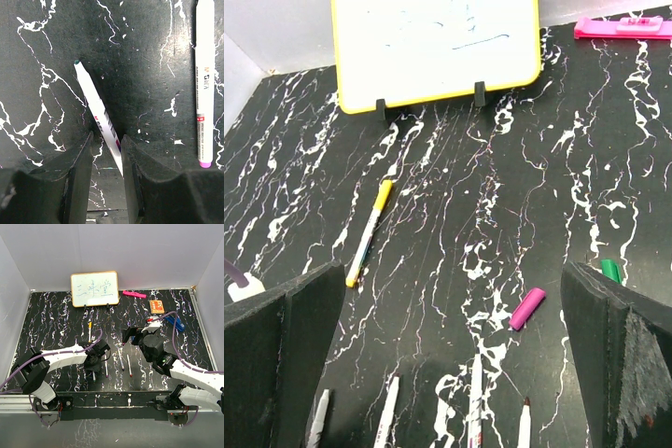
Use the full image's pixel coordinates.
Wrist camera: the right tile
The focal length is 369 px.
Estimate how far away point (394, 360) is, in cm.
35.4
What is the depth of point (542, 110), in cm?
44.8
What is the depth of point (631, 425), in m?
0.088
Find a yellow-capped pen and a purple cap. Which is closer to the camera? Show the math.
Yellow-capped pen: at (370, 232), depth: about 43.6 cm
Purple cap: at (526, 309), depth: about 32.4 cm
Comparison: 32.4 < 43.6
Closer to the camera: purple cap
